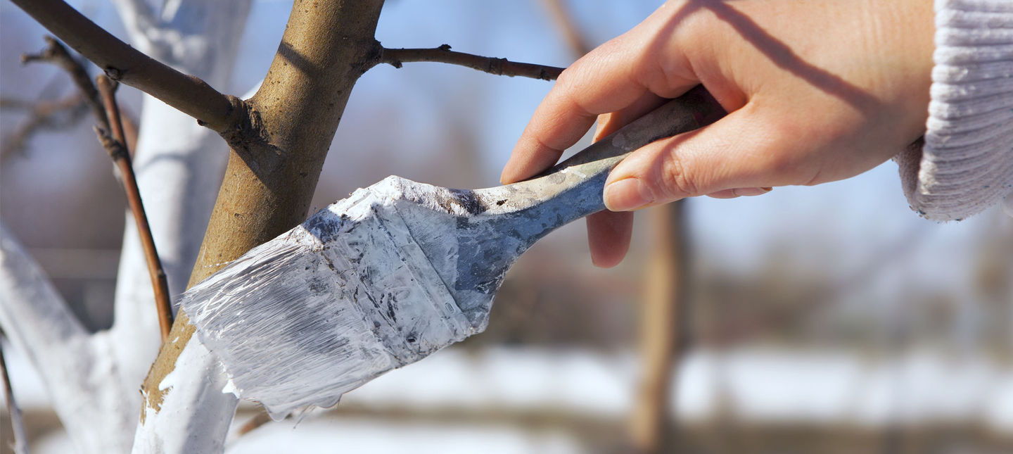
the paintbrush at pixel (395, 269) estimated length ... 7.6 in
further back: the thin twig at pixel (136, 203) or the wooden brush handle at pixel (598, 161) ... the thin twig
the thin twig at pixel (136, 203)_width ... 0.2 in
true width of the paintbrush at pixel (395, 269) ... 2.4 in
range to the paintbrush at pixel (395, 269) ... 9.5 in
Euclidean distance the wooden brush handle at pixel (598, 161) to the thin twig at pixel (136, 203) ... 8.5 in
